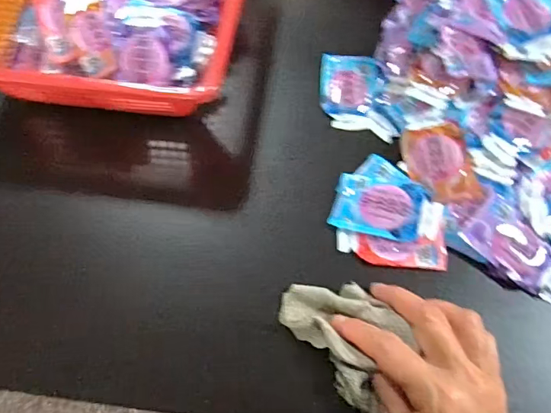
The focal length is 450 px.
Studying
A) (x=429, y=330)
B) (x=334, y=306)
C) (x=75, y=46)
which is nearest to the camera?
(x=429, y=330)

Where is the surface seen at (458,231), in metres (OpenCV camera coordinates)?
(0.139, 0.019, 0.346)

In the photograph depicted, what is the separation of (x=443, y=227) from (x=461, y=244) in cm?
1.8

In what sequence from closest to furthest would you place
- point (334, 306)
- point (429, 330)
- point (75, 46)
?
point (429, 330), point (334, 306), point (75, 46)

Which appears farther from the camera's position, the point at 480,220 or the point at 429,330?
the point at 480,220

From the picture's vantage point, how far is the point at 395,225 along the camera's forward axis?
34.4 centimetres

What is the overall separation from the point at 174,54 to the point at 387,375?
28.8 cm

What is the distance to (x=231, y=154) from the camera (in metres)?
0.379

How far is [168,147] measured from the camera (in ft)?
1.260

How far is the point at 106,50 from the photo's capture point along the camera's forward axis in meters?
0.366

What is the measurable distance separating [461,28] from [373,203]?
0.163m

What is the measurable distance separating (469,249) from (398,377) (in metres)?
0.121

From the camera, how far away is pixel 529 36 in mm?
363

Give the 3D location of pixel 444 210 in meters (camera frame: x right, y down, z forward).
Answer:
(0.130, 0.003, 0.348)

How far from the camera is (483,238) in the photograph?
340mm

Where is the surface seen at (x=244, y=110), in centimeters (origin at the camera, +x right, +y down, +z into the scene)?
(-2.9, -8.8, 40.8)

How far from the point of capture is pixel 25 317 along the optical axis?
0.341 m

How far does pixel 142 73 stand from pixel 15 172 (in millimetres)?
136

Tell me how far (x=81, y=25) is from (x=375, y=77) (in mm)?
254

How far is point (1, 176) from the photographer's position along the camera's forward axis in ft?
1.192

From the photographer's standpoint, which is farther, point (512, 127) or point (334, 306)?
point (512, 127)

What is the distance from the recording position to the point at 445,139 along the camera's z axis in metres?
0.361

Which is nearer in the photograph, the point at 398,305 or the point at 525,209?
the point at 398,305
